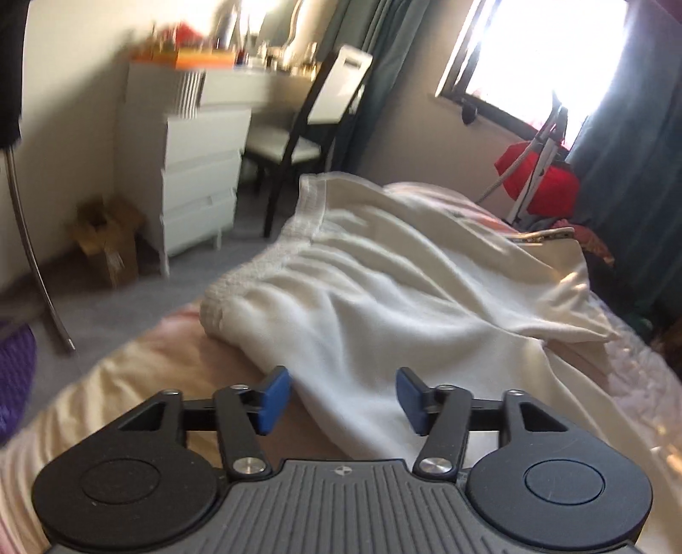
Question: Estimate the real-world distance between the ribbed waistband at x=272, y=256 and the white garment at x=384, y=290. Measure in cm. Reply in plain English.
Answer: distance from the ribbed waistband at x=272, y=256 to the white garment at x=384, y=290 is roughly 12.2 centimeters

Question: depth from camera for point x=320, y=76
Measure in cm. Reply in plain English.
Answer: The camera depth at point x=320, y=76 is 96.8 centimeters.

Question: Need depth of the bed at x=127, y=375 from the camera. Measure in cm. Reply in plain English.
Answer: The distance from the camera to the bed at x=127, y=375 is 21.0 centimeters.

